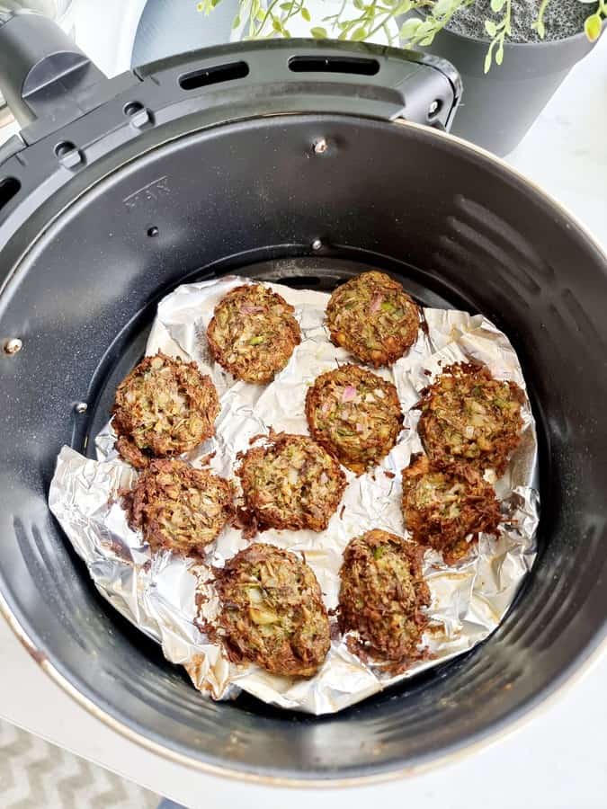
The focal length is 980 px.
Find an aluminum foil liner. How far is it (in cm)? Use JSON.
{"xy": [362, 500], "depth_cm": 41.8}
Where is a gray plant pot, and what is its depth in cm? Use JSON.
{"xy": [506, 84], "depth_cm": 40.9}
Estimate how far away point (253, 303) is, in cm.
42.9
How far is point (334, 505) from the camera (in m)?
0.41
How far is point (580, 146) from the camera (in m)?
0.48
